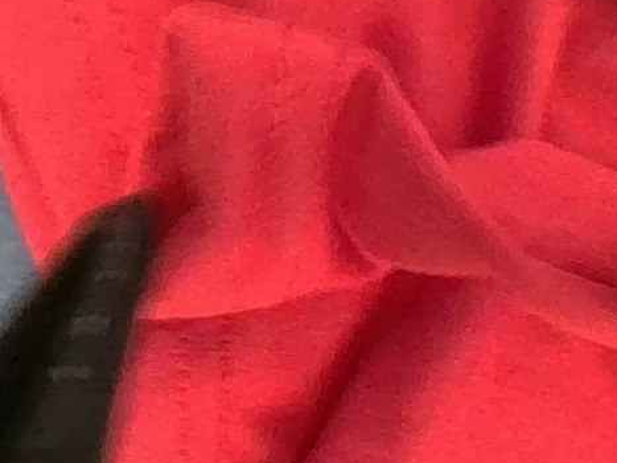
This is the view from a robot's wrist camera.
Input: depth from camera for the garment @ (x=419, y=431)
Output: Approximately 15.1 centimetres
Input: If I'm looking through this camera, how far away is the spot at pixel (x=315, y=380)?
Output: Approximately 15.6 centimetres
